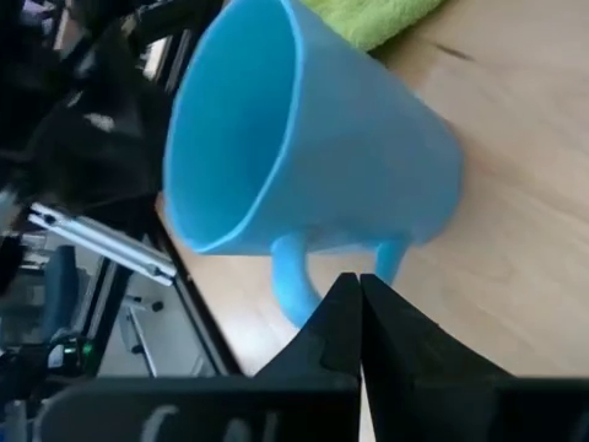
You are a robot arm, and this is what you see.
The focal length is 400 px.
Measured point to point, the surface at 146,322 and the surface at 506,151 are 2712 mm apart.
From where the picture was taken, the surface at 57,279 is about 2326 mm away.
Between the surface at 26,112 and the surface at 419,341, the one that lies farther from the camera is the surface at 26,112.
Between the surface at 146,322 and the surface at 506,151, the more distant from the lens is the surface at 146,322.
The depth of the surface at 31,36 is 191 mm.
The depth of the surface at 547,316 is 134 mm.
